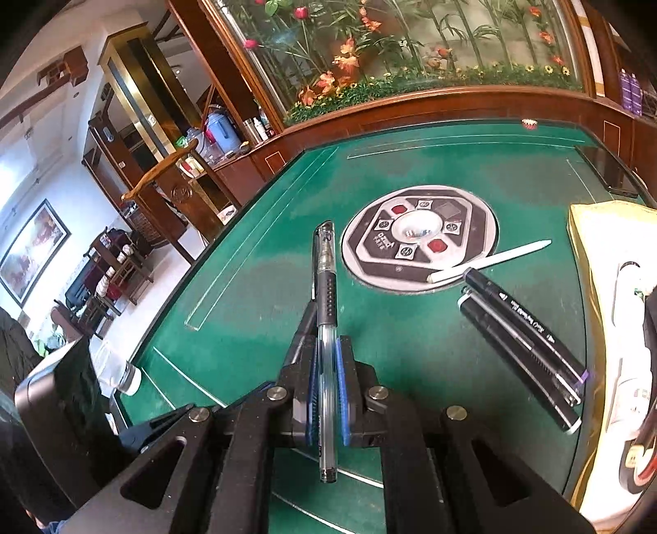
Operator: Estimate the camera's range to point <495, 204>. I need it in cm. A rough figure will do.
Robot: 26 cm
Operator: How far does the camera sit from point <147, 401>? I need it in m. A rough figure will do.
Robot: 0.27 m
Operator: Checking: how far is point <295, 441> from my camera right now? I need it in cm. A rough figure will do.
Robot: 7 cm
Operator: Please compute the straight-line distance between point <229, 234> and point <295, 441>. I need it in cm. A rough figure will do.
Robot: 51 cm
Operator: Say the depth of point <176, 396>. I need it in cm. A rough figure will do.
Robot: 25 cm
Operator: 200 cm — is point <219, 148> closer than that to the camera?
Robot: Yes
